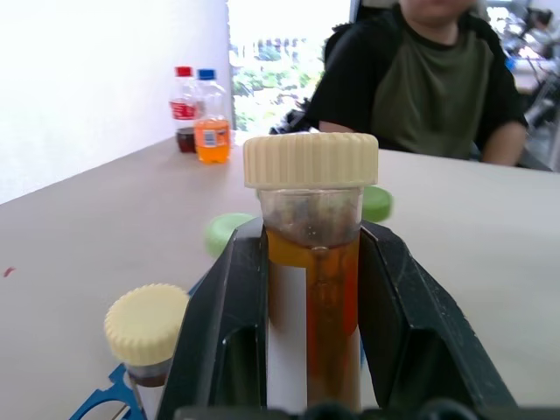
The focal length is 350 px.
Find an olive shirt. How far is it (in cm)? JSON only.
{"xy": [437, 80], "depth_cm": 84.3}
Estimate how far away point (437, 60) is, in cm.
83.5
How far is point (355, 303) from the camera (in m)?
0.084
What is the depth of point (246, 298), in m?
0.062
